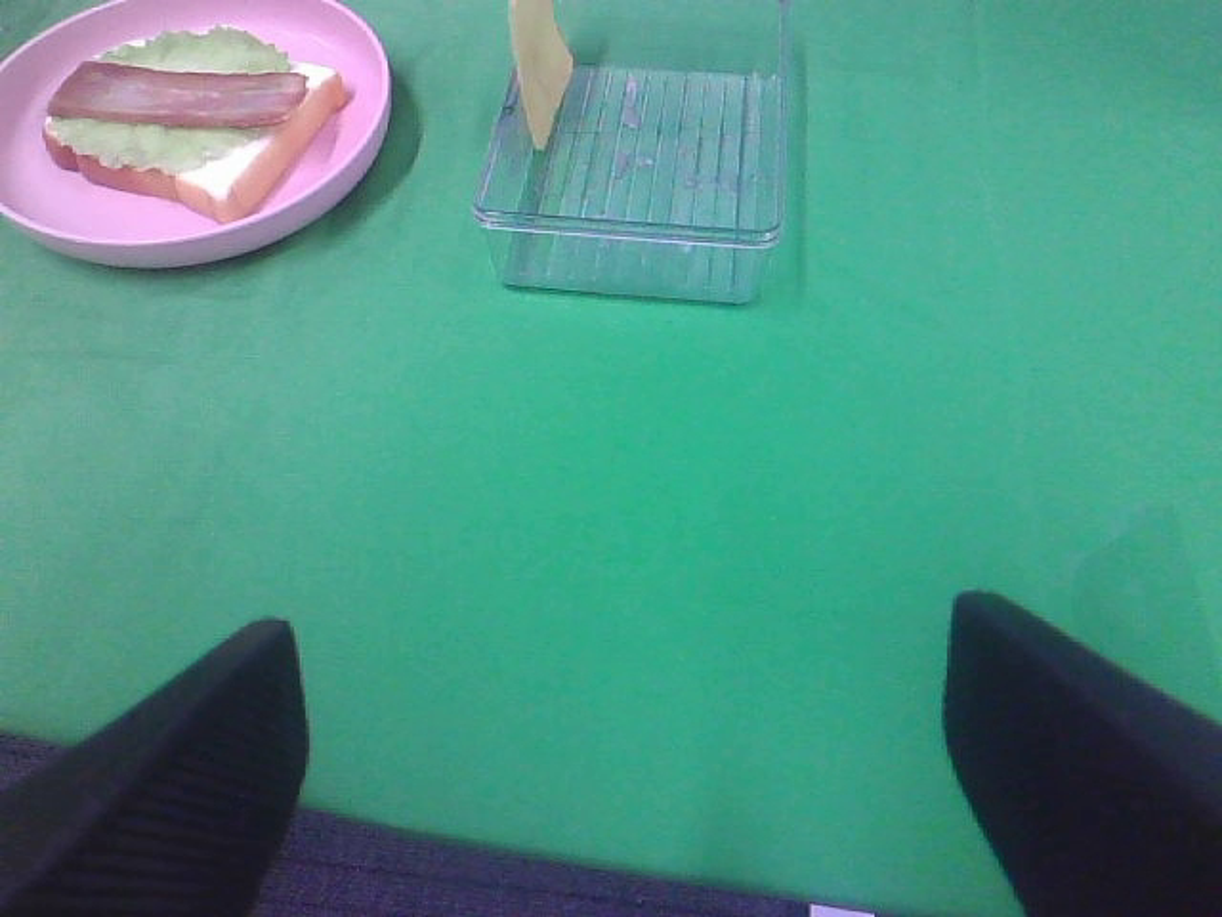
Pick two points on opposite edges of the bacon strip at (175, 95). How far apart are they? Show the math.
Physical span ≈ 12.6 cm
Edges: (57, 89), (299, 103)
Span in the image = √((299 − 57)² + (103 − 89)²) = 242 px
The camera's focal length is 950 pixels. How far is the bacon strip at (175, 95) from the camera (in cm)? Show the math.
Depth = focal length × physical span ÷ span in the image = 950 × 12.6 ÷ 242 = 49.5 cm
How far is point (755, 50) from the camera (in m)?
0.55
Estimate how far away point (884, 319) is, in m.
0.43
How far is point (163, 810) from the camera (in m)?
0.09
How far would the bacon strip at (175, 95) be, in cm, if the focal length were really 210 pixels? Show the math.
Depth = focal length × physical span ÷ span in the image = 210 × 12.6 ÷ 242 = 10.9 cm
